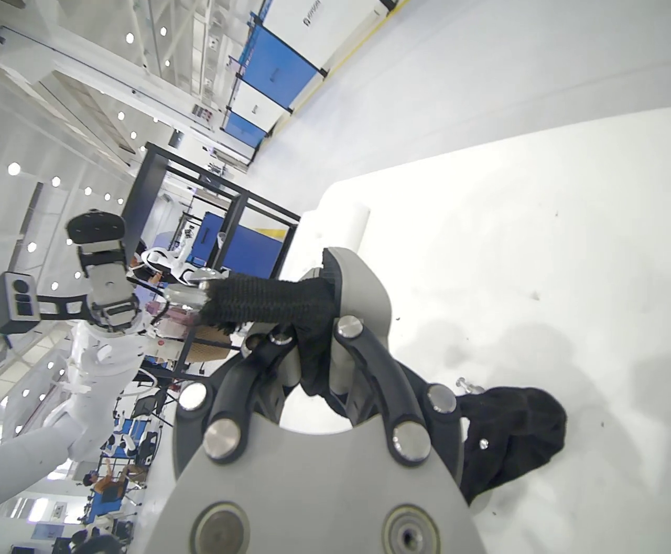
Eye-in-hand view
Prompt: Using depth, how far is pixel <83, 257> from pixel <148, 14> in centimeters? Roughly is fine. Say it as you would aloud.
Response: Five hundred ninety-one centimetres

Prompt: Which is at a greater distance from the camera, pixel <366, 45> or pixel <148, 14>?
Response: Pixel <148, 14>

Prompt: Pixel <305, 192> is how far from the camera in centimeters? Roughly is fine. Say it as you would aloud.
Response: Two hundred sixty-three centimetres

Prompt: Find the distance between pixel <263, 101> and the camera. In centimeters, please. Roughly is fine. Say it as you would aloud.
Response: Four hundred eighteen centimetres

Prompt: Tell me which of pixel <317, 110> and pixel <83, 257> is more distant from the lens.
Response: Pixel <317, 110>

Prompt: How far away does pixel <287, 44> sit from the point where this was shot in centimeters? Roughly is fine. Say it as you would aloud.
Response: Three hundred thirteen centimetres

